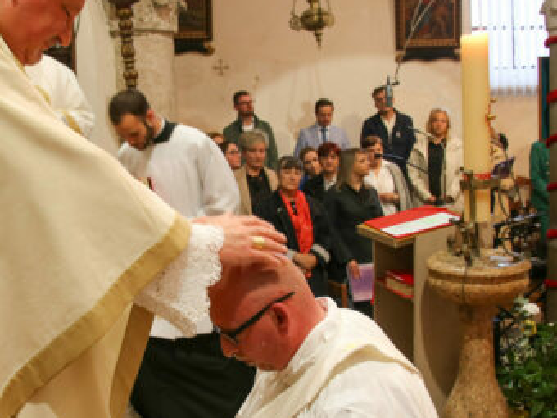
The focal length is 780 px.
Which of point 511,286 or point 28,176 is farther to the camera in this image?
point 511,286

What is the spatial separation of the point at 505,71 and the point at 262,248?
11830mm

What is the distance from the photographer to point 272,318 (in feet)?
5.29

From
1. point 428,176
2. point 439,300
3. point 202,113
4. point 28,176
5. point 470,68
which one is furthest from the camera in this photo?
point 202,113

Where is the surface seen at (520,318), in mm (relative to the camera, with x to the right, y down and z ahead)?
(1132, 520, 3843)

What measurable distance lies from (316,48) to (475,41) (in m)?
8.56

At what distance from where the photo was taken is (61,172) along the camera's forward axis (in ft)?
4.56

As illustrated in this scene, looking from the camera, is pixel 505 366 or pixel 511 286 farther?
pixel 505 366

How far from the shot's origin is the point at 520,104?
12.6m

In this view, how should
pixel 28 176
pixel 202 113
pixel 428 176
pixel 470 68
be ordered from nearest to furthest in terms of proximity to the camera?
pixel 28 176 → pixel 470 68 → pixel 428 176 → pixel 202 113

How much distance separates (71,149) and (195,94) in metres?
9.78

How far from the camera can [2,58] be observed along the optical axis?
4.68 feet

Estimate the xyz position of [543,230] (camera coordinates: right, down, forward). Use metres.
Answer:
(2.52, 0.21, 7.86)

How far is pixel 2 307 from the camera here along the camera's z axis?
1371mm

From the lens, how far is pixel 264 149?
6827 millimetres

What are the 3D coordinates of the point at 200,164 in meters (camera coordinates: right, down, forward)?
(-0.49, -0.28, 4.87)

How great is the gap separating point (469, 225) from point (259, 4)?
28.0 ft

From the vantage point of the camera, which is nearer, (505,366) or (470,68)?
(470,68)

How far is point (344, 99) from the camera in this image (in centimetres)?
1162

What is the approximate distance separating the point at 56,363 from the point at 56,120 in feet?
1.47

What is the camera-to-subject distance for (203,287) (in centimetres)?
145

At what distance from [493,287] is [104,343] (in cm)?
208

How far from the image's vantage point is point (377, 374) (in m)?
1.56
